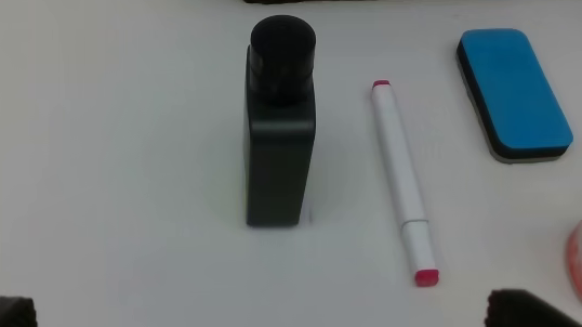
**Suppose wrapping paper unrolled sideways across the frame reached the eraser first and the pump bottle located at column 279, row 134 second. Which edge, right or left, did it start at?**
right

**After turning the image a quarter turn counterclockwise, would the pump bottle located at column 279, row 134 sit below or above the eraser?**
below

